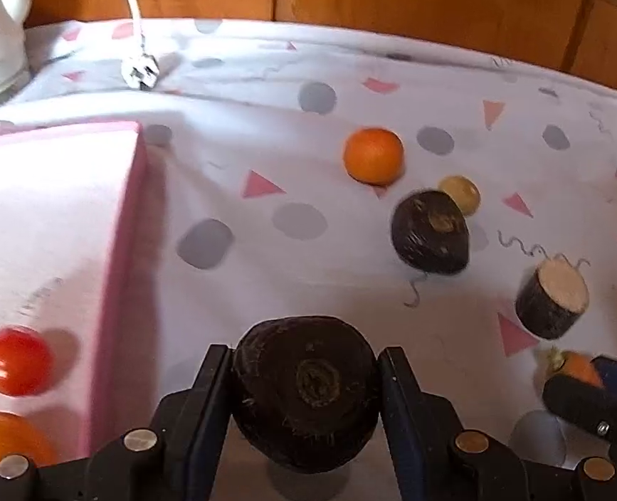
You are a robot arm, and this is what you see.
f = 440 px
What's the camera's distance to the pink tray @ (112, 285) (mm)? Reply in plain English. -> About 167 millimeters from the camera.
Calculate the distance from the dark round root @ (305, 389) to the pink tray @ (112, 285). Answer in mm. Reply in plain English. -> 104 millimeters
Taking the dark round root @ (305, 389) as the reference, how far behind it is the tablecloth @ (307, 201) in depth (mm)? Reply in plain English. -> It's 158 millimeters deeper.
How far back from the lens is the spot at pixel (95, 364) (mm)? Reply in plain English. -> The depth is 133 millimeters.
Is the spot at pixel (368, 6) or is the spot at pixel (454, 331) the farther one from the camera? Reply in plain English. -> I think the spot at pixel (368, 6).
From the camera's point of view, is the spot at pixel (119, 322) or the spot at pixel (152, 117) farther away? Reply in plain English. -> The spot at pixel (152, 117), it's more distant.
